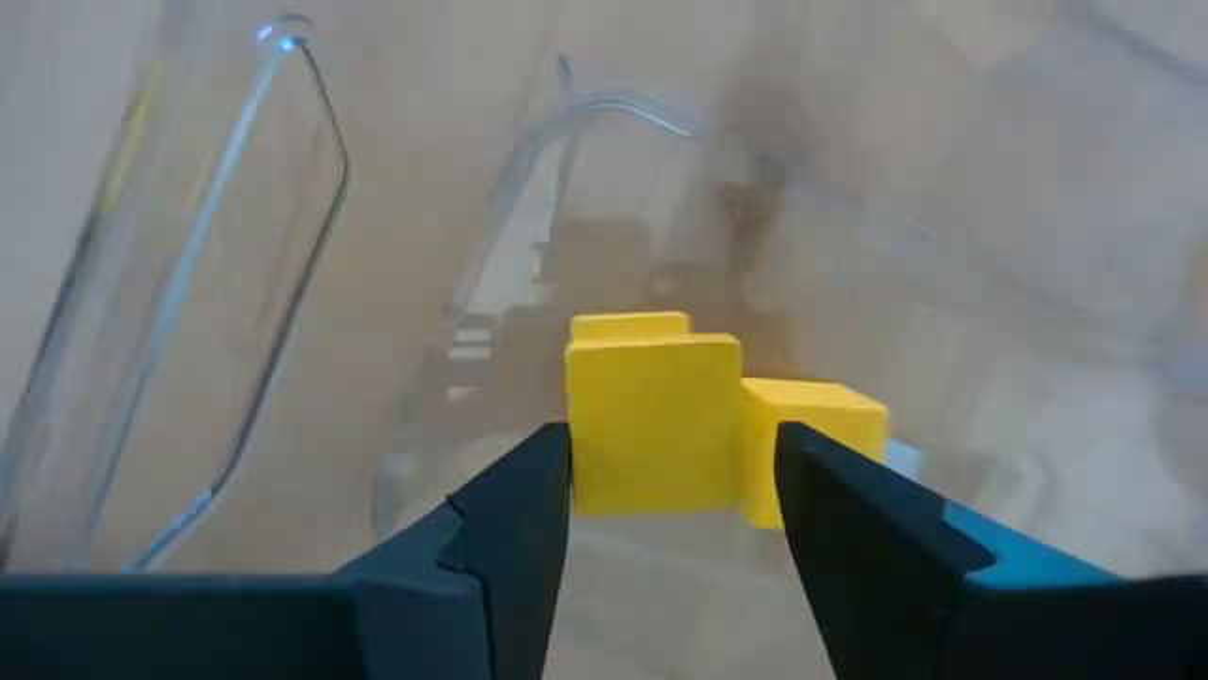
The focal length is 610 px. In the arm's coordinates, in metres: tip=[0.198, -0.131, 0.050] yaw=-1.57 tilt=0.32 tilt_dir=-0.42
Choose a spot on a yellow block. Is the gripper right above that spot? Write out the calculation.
Yellow block: pixel (650, 425)
Going straight down, the gripper lands at: (655, 440)
Gap right in the picture ≈ -0.001 m
Gap up in the picture ≈ 0.003 m
Picture right, in the arm's axes = (cos(yaw), sin(yaw)) = (cos(-1.57), sin(-1.57)) = (0.001, -1.000)
Picture up, in the arm's axes = (-sin(yaw), cos(yaw)) = (1.000, 0.001)
Move = gap right × picture right + gap up × picture up = -0.001 × (0.001, -1.000) + 0.003 × (1.000, 0.001) = (0.003, 0.001) m
Target = tip + move = (0.198, -0.131) + (0.003, 0.001) = (0.201, -0.130) m
Length of the move = √(0.003² + 0.001²) = 0.003 m
Lined up (within 0.02 m)? 0.003 < 0.02, so yes
